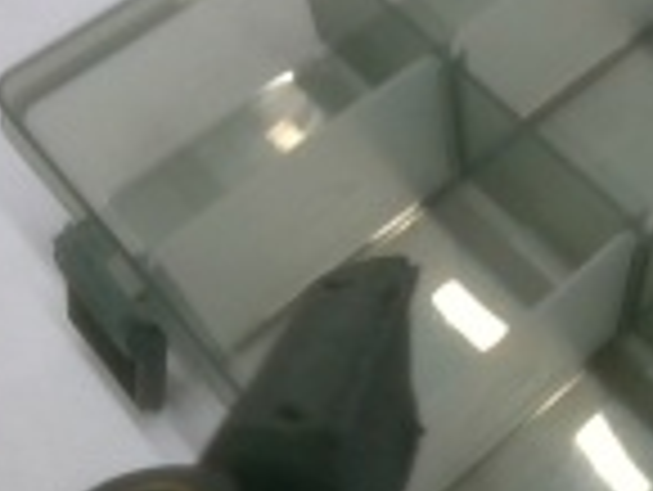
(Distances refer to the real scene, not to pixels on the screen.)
The segment joining pixel [47, 74] and pixel [159, 60] has a length of 2.2 centimetres.
Between pixel [96, 119] and pixel [556, 331], the object deeper in the scene is pixel [96, 119].
Of pixel [569, 295] and pixel [38, 362], the lower depth value goes to pixel [569, 295].
A string stretched from pixel [56, 209] to pixel [38, 362] would measure 3.5 centimetres.
Along the camera's viewing axis, pixel [56, 209] is 22.2 centimetres out.
The estimated depth of pixel [159, 60] from the camera is 20.0 centimetres.
